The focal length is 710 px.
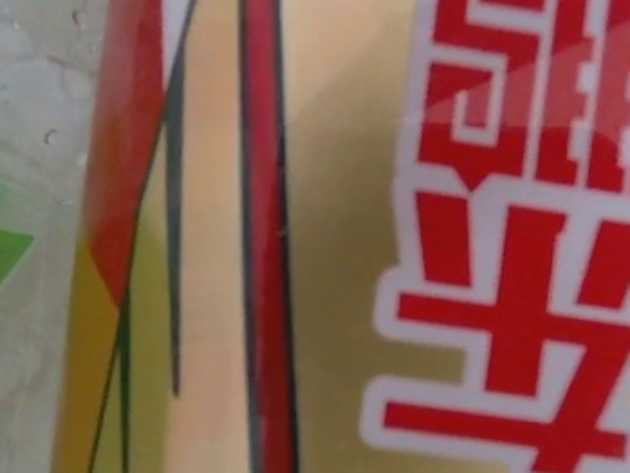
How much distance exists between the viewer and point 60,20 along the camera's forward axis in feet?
0.362

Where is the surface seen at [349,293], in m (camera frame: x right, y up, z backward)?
(0.003, -0.004, -0.053)

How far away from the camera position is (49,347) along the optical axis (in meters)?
0.104

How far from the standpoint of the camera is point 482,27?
0.176 feet

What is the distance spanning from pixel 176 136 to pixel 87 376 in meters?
0.022

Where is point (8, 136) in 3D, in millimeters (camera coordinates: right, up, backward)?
(-44, 14, -109)

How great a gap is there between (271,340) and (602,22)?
0.034 metres

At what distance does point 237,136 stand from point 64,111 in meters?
0.062

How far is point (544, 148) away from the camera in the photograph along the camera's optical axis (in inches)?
2.07

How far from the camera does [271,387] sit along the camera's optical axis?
0.177 ft

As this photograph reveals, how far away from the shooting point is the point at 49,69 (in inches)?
4.31

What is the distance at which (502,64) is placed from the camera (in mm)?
53

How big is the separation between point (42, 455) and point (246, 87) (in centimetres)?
7.2

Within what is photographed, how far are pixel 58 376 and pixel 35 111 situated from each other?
0.127 feet

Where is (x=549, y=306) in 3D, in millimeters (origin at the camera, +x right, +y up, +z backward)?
(18, -5, -52)

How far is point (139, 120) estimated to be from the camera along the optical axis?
0.060 metres

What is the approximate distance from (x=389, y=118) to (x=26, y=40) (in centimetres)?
7.6

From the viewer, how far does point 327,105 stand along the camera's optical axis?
55 millimetres
